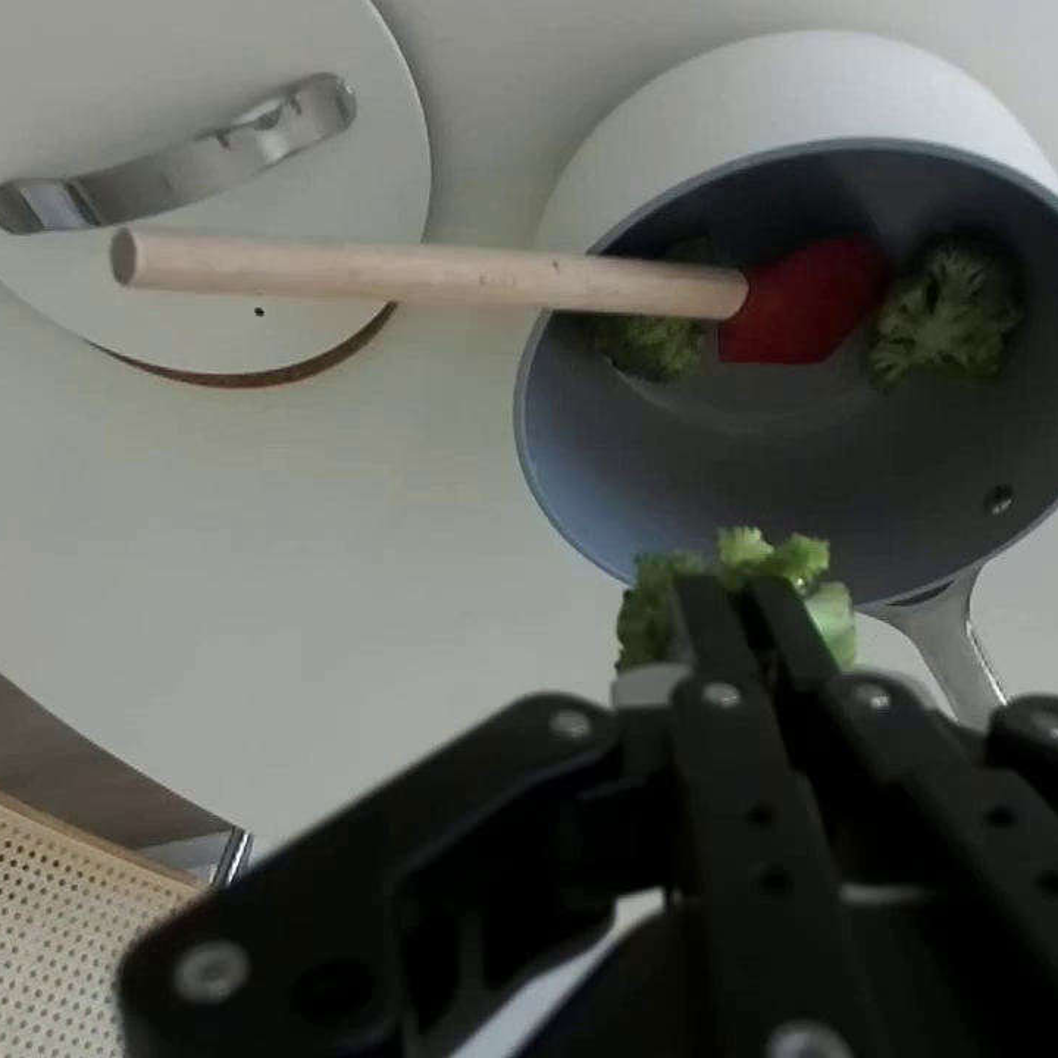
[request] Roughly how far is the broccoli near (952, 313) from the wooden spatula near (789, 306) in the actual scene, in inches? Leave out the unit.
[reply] 3
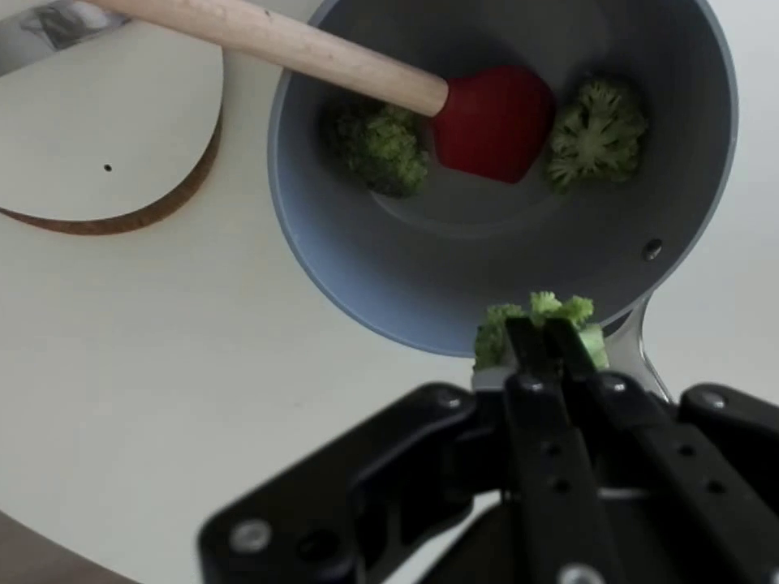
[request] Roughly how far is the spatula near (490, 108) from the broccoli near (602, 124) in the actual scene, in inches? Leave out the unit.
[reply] 3
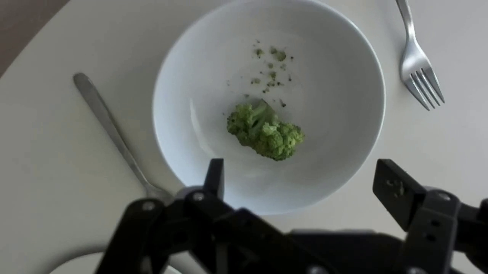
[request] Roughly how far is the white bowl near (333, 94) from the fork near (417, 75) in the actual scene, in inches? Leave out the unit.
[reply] 3
